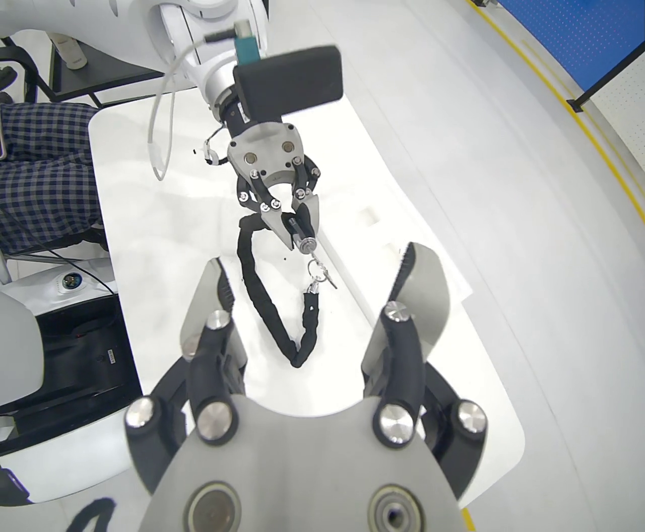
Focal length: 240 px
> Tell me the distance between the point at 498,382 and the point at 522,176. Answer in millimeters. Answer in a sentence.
The Euclidean distance from the point at 498,382 to the point at 522,176 measures 1582 mm.
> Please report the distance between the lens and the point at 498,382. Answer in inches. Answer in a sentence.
The point at 498,382 has a depth from the camera of 18.1 in.
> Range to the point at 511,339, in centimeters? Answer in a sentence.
The point at 511,339 has a depth from the camera of 110.8 cm.
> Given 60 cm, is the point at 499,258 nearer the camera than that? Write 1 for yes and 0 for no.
0
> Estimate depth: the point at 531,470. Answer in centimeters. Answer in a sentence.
From where the picture was taken, the point at 531,470 is about 93.5 cm away.
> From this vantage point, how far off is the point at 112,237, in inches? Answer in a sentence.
From the lens, the point at 112,237 is about 16.8 in away.
